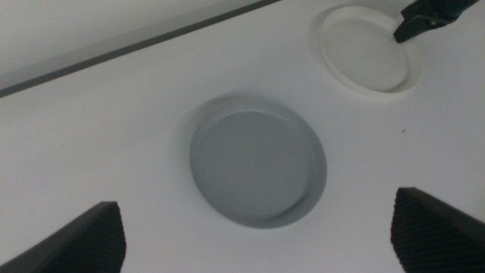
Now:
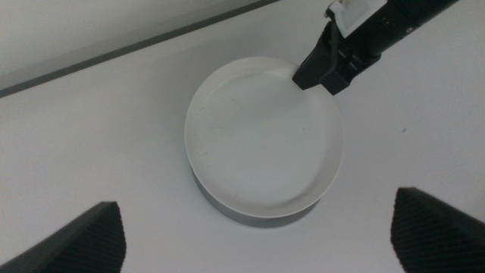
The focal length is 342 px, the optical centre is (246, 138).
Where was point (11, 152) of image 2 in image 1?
[11, 152]
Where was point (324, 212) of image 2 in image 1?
[324, 212]
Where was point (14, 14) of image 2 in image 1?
[14, 14]
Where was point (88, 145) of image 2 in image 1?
[88, 145]
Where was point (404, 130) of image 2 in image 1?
[403, 130]
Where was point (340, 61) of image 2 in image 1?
moved
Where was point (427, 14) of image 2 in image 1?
moved
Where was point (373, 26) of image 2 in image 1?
moved
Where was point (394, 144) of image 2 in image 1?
[393, 144]
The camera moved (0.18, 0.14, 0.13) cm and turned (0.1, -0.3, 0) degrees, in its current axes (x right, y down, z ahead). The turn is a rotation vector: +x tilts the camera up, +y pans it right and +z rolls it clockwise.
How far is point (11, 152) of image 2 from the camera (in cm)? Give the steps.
In image 1: (11, 152)
Lens distortion: small
Without the rotation = (11, 152) rotated by (-0.1, 0.3, 0) degrees = (14, 153)
Disparity in x = 14 − 11 = 3 px, too small to triangulate
Depth ≈ 41.2 cm
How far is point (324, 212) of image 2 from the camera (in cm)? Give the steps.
In image 1: (324, 212)
Lens distortion: small
Without the rotation = (324, 212) rotated by (-0.1, 0.3, 0) degrees = (326, 213)
Disparity in x = 326 − 324 = 2 px, too small to triangulate
Depth ≈ 45.2 cm
